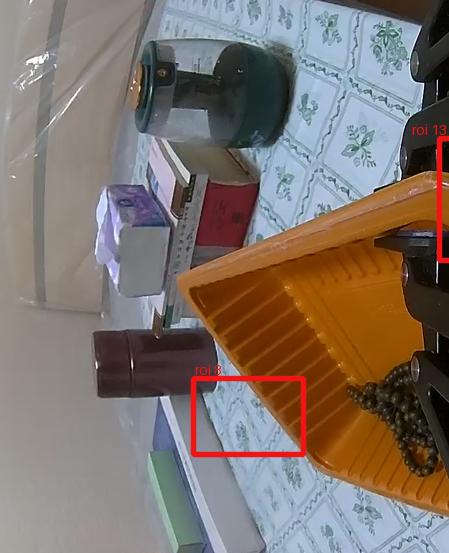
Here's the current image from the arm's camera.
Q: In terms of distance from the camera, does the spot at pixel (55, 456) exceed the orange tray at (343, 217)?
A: yep
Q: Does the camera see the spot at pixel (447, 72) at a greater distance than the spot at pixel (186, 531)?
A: nope
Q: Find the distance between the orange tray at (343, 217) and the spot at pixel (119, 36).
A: approximately 151.8 centimeters
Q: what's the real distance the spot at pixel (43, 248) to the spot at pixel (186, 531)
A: approximately 149.2 centimeters
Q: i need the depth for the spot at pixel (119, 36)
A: approximately 132.9 centimeters
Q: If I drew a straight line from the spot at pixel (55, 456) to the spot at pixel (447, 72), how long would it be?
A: approximately 167.2 centimeters
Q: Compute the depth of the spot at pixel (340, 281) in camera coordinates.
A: approximately 24.4 centimeters
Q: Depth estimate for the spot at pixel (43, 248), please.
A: approximately 180.5 centimeters
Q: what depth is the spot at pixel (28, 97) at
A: approximately 140.4 centimeters
